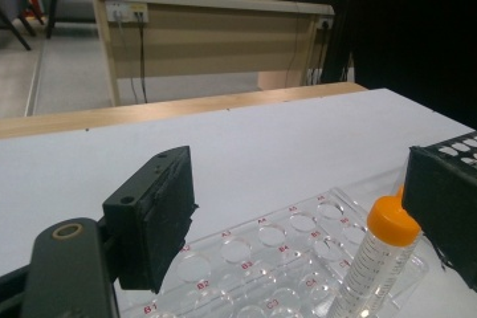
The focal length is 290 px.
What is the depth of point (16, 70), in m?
2.244
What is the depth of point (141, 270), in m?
0.069
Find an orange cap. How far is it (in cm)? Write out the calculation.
Pixel: (392, 225)
Edges: (376, 200), (406, 245)
Size in pixels = √((406 − 376)² + (245 − 200)²) = 54 px
True size ≈ 2.2 cm
Depth = focal length × true size ÷ size in pixels = 290 × 2.2 ÷ 54 = 11.8 cm
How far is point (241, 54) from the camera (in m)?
1.674
